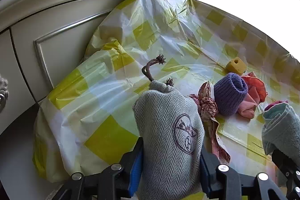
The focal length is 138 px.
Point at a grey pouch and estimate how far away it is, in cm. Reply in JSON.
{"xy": [169, 143], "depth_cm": 9.1}
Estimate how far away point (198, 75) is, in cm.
32.4
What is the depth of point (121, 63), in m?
0.21
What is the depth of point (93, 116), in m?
0.16
